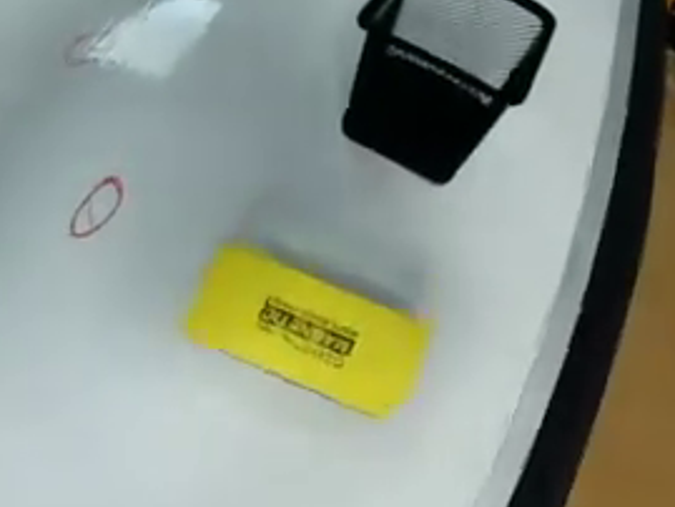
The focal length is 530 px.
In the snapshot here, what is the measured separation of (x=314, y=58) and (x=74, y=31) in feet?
0.55

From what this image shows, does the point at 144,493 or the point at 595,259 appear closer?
the point at 144,493

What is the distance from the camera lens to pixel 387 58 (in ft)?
0.73

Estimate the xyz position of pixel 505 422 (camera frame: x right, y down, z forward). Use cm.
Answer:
(9.1, 8.8, 26.4)

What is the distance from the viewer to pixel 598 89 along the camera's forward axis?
0.35 m

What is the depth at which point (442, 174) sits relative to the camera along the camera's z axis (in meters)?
0.29

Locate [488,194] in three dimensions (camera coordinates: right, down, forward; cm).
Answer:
(8.8, -3.7, 30.5)

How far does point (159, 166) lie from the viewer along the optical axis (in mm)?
287

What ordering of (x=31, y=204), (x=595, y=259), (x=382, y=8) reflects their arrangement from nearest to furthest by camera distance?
(x=382, y=8), (x=31, y=204), (x=595, y=259)

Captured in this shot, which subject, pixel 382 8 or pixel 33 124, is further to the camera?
pixel 33 124

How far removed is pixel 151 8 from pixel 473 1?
0.21m

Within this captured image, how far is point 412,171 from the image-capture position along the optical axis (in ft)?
0.99

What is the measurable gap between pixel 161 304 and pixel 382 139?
151 mm

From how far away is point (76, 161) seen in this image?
283 mm

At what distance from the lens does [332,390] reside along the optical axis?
9.31 inches

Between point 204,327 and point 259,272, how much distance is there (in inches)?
1.45

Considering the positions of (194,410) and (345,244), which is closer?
(194,410)

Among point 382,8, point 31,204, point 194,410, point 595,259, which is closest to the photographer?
point 382,8

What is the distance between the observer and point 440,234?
11.51 inches

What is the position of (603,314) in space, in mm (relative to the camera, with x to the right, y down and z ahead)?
(162, 31, 292)

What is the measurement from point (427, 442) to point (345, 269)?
10.0cm

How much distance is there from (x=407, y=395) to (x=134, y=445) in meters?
0.14

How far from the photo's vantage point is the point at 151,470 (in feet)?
0.78
